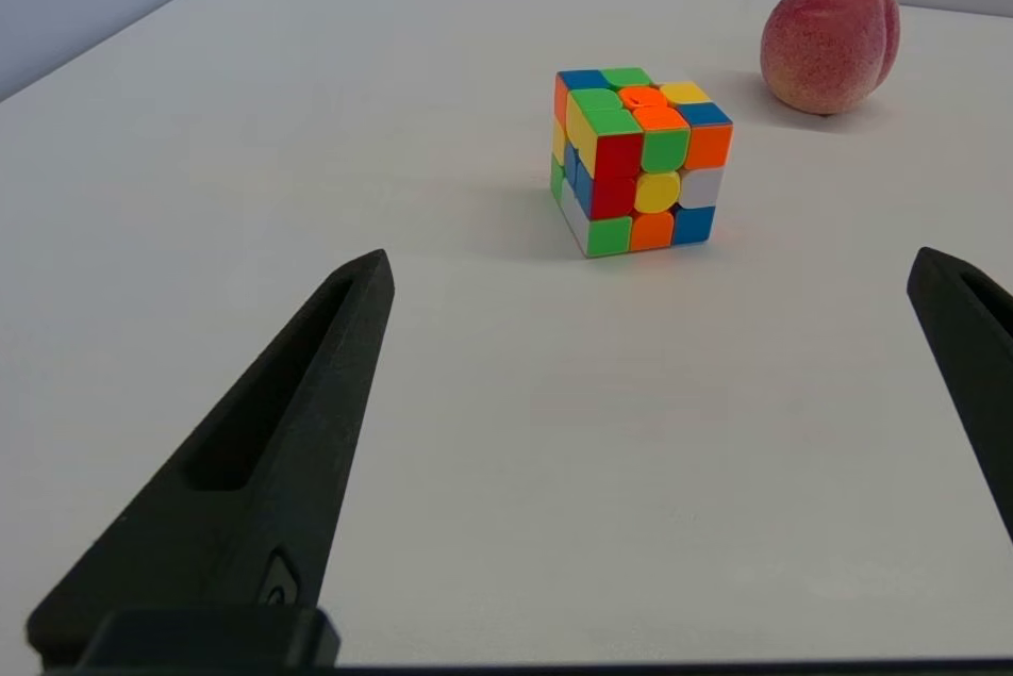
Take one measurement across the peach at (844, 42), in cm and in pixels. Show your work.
Real size ≈ 7.3 cm
Opposite edges: (761, 42), (897, 42)
Apparent size = 897 − 761 = 136 px
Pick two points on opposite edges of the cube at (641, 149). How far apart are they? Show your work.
Real size ≈ 7.4 cm
Opposite edges: (641, 69), (641, 250)
Apparent size = 250 − 69 = 181 px
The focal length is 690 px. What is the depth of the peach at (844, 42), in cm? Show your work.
Distance from the camera = focal length × real size ÷ apparent size = 690 × 7.3 ÷ 136 = 37.0 cm
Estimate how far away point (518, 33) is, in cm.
46.3
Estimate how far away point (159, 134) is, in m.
0.331
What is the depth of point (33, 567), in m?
0.170
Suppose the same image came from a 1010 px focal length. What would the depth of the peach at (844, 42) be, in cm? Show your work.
Distance from the camera = focal length × real size ÷ apparent size = 1010 × 7.3 ÷ 136 = 54.2 cm
